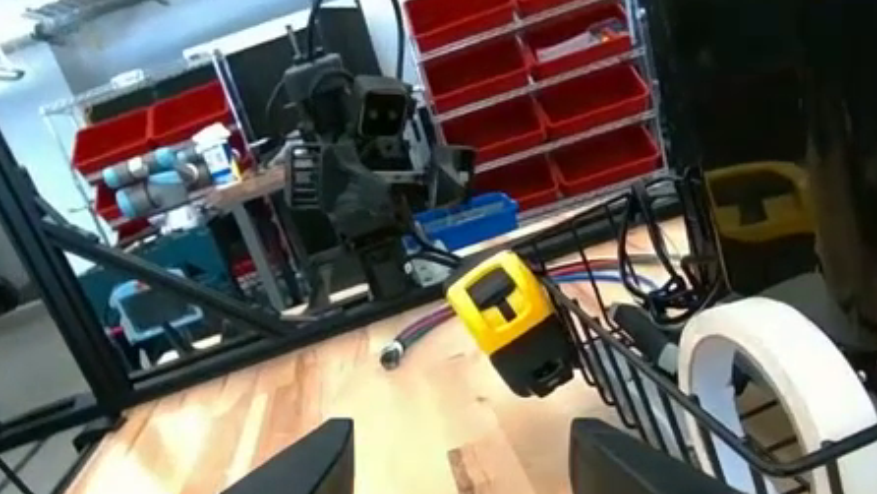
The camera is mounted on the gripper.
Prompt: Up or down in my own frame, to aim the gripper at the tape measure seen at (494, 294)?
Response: Down.

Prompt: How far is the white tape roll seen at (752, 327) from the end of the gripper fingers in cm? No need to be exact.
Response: Approx. 15 centimeters.

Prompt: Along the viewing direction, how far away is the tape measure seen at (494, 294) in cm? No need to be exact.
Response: Approx. 36 centimeters.

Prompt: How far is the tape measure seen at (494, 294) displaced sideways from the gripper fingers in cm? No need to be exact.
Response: Right by 4 centimeters.

